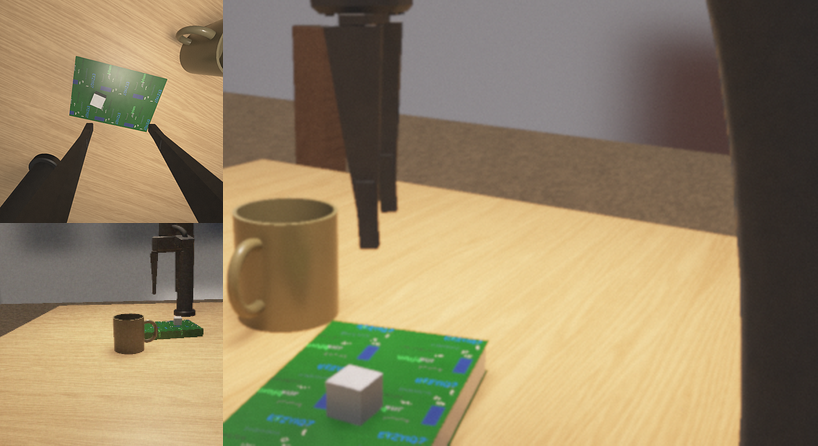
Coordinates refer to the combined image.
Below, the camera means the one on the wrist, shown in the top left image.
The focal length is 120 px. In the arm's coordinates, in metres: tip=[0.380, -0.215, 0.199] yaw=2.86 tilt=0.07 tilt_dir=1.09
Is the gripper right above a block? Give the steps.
Block: pixel (98, 100)
Where the gripper would land: (117, 103)
Gap right in the picture ~ -0.039 m
Gap up in the picture ~ 0.012 m
Picture right, in the arm's axes = (cos(yaw), sin(yaw)) = (cos(2.86), sin(2.86)) = (-0.961, 0.278)
Picture up, in the arm's axes = (-sin(yaw), cos(yaw)) = (-0.278, -0.961)
Move = gap right * picture right + gap up * picture up = -0.039 * (-0.961, 0.278) + 0.012 * (-0.278, -0.961) = (0.034, -0.022) m
Goal = tip + move = (0.380, -0.215) + (0.034, -0.022) = (0.414, -0.237) m
Distance to move = sqrt(0.034**2 + (-0.022)**2) = 0.040 m
Lined up (within 0.02 m)? 0.040 >= 0.02, so no
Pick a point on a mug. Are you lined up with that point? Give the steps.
Mug: pixel (202, 49)
Where the gripper would land: (117, 103)
Gap right in the picture ~ 0.122 m
Gap up in the picture ~ 0.099 m
Picture right, in the arm's axes = (cos(yaw), sin(yaw)) = (cos(2.86), sin(2.86)) = (-0.961, 0.278)
Picture up, in the arm's axes = (-sin(yaw), cos(yaw)) = (-0.278, -0.961)
Move = gap right * picture right + gap up * picture up = 0.122 * (-0.961, 0.278) + 0.099 * (-0.278, -0.961) = (-0.145, -0.061) m
Goal = tip + move = (0.380, -0.215) + (-0.145, -0.061) = (0.235, -0.276) m
Distance to move = sqrt((-0.145)**2 + (-0.061)**2) = 0.157 m
Lined up (within 0.02 m)? 0.157 >= 0.02, so no
